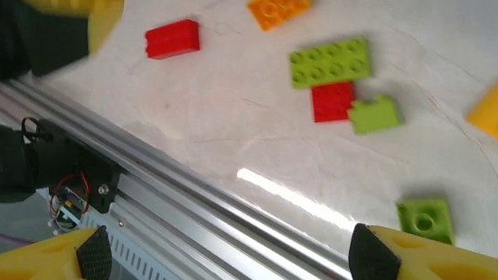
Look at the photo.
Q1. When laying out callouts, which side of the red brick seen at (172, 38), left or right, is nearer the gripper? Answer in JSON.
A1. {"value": "right"}

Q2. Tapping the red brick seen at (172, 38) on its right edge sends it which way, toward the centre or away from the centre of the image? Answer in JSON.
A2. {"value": "away from the centre"}

